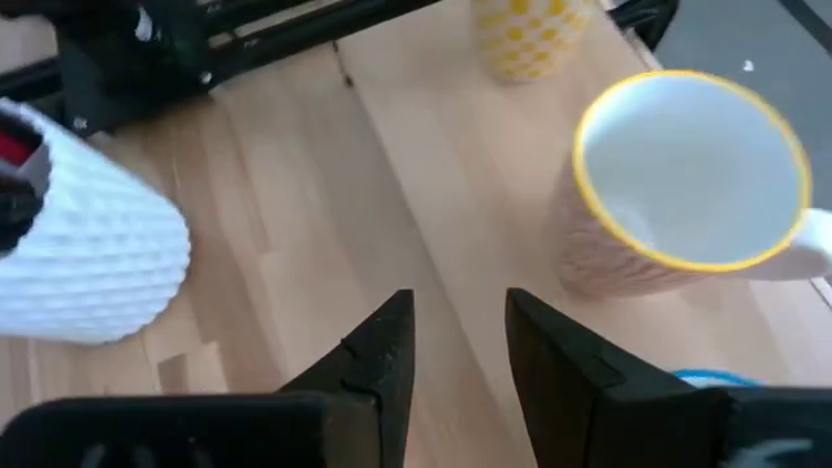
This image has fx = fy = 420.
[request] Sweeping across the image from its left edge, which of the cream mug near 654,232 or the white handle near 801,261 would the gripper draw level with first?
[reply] The cream mug.
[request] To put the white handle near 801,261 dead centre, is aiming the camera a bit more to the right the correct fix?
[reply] Yes.
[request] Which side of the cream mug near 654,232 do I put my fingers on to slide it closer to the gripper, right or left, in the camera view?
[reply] Right.
